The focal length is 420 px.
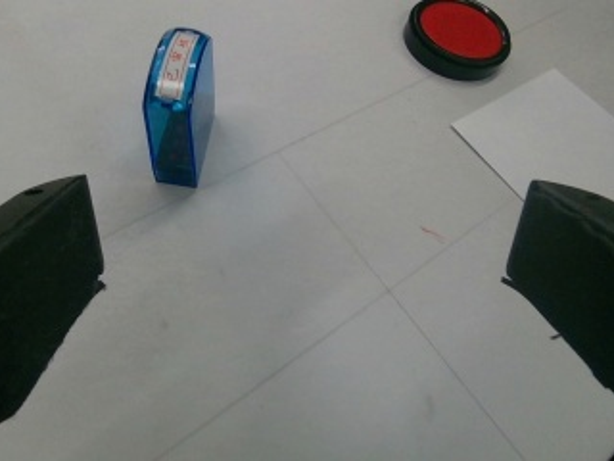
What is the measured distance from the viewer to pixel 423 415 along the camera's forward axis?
175 millimetres

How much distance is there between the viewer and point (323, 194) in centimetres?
21.5

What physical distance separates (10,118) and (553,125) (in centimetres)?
31.2

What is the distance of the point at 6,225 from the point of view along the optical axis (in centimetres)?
6.3

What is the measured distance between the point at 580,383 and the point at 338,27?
0.241 m

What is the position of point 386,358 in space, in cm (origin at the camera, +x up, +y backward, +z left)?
(-5.5, -18.3, -3.4)

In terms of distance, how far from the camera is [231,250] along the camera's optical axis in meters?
0.191

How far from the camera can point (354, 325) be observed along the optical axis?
0.186 meters

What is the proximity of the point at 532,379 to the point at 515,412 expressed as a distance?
0.059 ft

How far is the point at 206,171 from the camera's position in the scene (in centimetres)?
20.8

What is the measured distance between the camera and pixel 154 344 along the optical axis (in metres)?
0.165

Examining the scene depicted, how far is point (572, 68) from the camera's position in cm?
30.1

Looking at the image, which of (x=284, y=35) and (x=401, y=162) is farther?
(x=284, y=35)

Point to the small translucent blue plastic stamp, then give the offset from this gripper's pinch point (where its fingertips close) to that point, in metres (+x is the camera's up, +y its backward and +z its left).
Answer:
(181, 106), offset (0.043, -0.050, 0.045)

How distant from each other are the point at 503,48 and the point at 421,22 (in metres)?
0.056

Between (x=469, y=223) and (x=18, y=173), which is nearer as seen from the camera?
(x=18, y=173)

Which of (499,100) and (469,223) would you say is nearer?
(469,223)

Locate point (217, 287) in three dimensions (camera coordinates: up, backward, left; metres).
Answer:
(-0.025, -0.182, 0.040)
